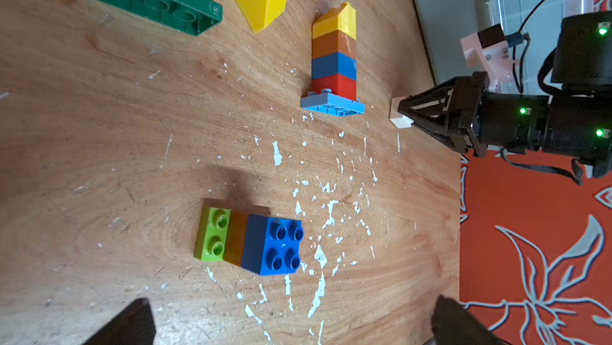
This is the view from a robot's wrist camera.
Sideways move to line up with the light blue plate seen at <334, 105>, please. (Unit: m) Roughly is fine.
That's 0.04 m to the right.
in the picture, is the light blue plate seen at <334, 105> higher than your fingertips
Yes.
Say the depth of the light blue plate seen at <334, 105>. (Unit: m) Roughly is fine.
It's about 0.25 m away.
